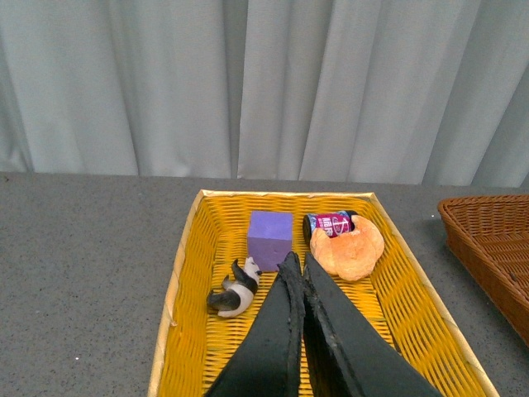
The length of the purple cube at pixel (270, 227) is about 7.8 centimetres.
Measured from the camera, the purple cube at pixel (270, 227) is 42.7 centimetres away.
In this image, the depth of the basket at pixel (488, 227) is roughly 53.7 centimetres.
